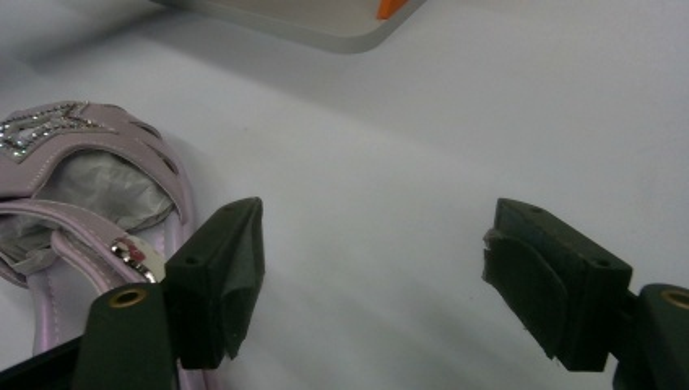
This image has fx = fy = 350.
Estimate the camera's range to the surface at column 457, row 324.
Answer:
Approximately 12 cm.
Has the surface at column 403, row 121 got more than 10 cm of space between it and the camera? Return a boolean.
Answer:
True
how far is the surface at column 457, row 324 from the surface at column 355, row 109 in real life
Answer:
Approximately 12 cm.
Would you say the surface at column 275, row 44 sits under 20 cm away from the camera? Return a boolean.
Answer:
False
